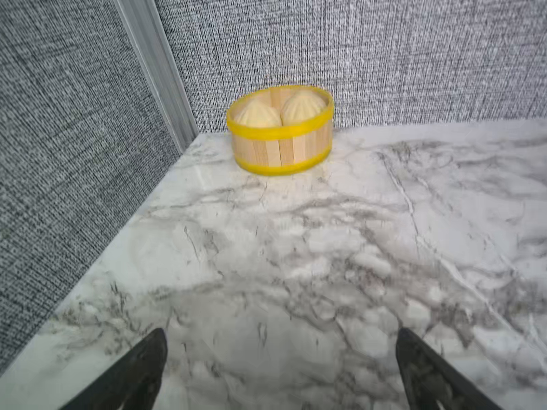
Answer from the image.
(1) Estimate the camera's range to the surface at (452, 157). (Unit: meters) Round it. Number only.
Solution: 0.28
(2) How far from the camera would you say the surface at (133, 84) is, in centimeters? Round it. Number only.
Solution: 36
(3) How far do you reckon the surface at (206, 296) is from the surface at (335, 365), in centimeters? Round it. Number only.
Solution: 11
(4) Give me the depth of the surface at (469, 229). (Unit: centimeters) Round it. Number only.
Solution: 20
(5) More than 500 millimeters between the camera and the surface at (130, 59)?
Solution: No.
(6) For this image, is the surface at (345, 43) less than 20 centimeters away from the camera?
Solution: No.
